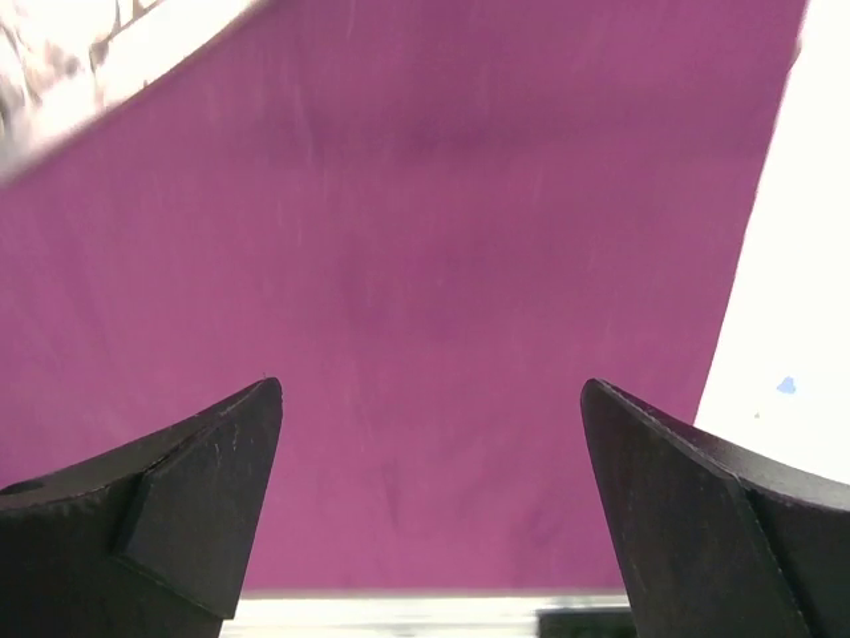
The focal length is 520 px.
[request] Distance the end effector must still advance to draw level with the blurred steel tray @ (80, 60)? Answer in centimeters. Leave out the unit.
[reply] 12.3
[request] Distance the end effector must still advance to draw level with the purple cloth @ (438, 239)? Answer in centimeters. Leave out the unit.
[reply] 10.0
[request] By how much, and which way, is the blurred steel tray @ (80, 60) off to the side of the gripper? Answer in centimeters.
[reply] 13.5 left
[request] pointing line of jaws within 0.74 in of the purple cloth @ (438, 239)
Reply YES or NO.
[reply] NO
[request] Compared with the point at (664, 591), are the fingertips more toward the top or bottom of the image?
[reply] top
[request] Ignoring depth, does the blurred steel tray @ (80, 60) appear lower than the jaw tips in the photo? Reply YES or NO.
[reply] NO
